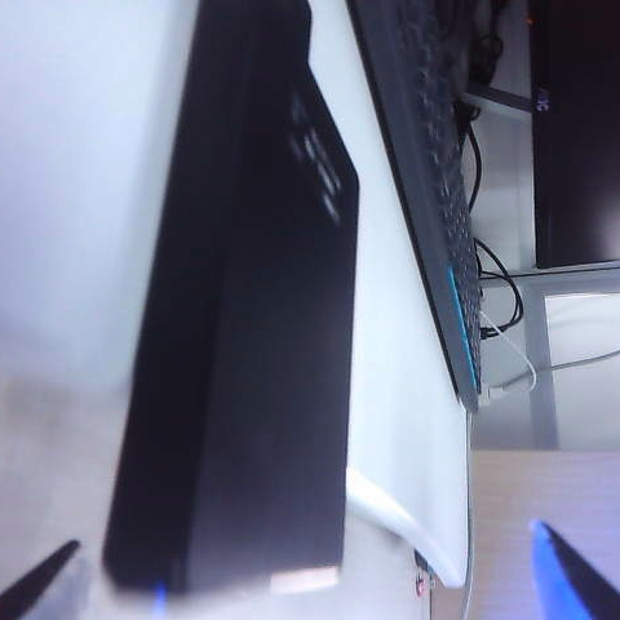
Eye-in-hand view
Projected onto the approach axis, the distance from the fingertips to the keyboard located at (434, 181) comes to 265 mm.
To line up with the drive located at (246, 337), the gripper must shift left.
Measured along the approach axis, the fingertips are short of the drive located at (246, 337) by 24 mm.
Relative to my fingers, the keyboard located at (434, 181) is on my right.
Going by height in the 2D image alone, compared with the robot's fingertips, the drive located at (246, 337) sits higher.
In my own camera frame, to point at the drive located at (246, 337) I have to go up.
